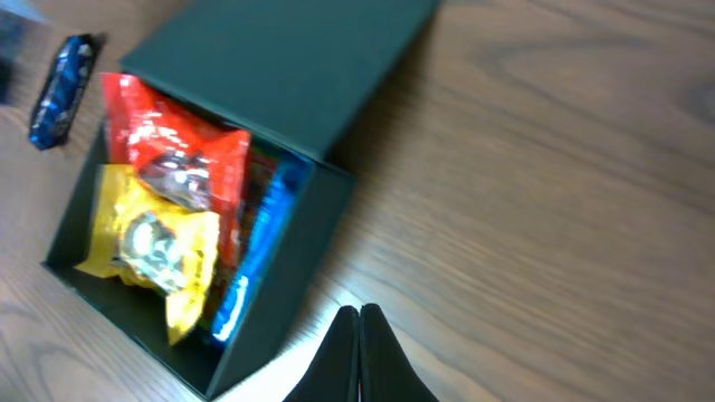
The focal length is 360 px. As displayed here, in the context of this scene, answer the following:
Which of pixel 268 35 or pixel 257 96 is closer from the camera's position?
pixel 257 96

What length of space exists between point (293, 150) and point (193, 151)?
0.315ft

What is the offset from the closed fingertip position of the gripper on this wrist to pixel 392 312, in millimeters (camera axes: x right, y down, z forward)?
(31, 55, 193)

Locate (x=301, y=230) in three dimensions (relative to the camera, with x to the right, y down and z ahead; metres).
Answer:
(-0.037, 0.022, 0.253)

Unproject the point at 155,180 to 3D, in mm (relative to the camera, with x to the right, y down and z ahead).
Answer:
(-157, -15, 285)

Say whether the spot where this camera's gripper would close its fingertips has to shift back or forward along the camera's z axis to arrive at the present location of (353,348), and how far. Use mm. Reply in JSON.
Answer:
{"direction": "back", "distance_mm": 23}

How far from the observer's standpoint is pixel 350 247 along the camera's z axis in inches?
11.92

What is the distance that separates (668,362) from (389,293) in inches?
7.27

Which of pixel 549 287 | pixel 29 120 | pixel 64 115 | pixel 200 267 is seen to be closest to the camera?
pixel 549 287

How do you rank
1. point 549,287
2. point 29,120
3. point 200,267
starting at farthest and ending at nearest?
1. point 29,120
2. point 200,267
3. point 549,287

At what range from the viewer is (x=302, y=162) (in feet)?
0.946

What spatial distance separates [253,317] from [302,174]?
11.0cm

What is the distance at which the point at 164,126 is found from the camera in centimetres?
28.9

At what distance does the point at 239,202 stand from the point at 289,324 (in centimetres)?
11.7

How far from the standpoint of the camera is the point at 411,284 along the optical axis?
284mm

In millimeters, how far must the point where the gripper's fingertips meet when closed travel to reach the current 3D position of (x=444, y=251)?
196

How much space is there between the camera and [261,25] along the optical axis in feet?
0.963

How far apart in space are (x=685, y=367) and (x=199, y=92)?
37.4 centimetres

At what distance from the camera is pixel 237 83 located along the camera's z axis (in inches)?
10.45

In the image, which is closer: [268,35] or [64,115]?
[268,35]

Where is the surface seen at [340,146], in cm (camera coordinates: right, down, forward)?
(-1.2, -4.5, 31.2)

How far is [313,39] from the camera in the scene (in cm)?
27.8

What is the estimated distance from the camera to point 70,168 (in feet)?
1.372

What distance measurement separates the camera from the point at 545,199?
0.258m

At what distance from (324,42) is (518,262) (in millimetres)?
218

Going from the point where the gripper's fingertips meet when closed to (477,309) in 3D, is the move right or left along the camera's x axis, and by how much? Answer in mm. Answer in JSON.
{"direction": "right", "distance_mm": 91}

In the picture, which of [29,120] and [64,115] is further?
[29,120]
